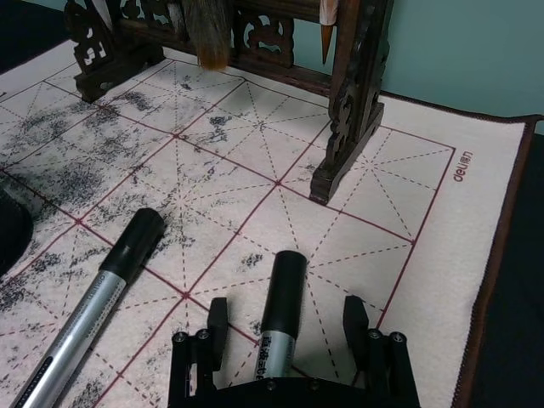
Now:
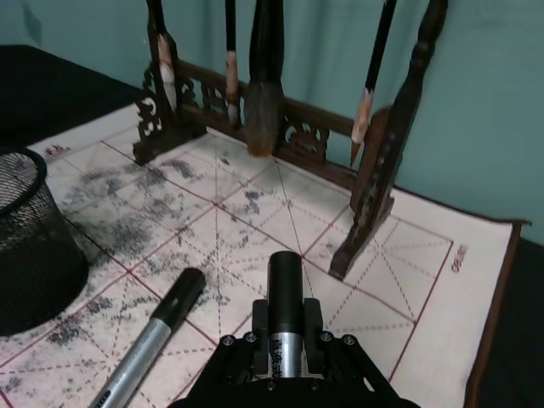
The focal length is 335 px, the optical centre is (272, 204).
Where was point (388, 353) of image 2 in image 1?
[382, 279]
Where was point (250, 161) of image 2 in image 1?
[214, 81]
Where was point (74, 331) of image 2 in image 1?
[18, 294]
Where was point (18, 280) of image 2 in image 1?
out of view
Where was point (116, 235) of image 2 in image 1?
[63, 183]
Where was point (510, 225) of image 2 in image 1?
[522, 124]
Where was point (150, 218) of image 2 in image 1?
[102, 159]
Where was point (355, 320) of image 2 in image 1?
[343, 247]
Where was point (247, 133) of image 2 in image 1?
[194, 39]
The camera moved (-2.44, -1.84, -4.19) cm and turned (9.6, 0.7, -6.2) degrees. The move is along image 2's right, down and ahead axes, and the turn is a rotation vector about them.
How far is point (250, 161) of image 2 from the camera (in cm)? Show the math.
Same point in image 1: (214, 81)
Lens distortion: small
Without the rotation = (214, 81) rotated by (-9.6, -0.7, 6.2) degrees = (223, 136)
Parallax in x = 223 - 250 = -27 px
Pixels from centre = 223 - 272 = -49 px
Depth = (focal length * move right - pixels from centre * move ahead) / parallax = (335 * (-2.44) - (-49) * (-4.19)) / (-27) = (-817.4 - 205.31) / (-27) = -1022.71 / (-27) = 37.9 cm
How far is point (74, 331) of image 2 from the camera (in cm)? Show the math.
Same point in image 1: (18, 294)
Lens distortion: small
Without the rotation = (18, 294) rotated by (-9.6, -0.7, 6.2) degrees = (-15, 328)
Parallax in x = -15 - 74 = -89 px
Pixels from centre = -15 - 272 = -287 px
Depth = (focal length * move right - pixels from centre * move ahead) / parallax = (335 * (-2.44) - (-287) * (-4.19)) / (-89) = (-817.4 - 1202.53) / (-89) = -2019.93 / (-89) = 22.7 cm
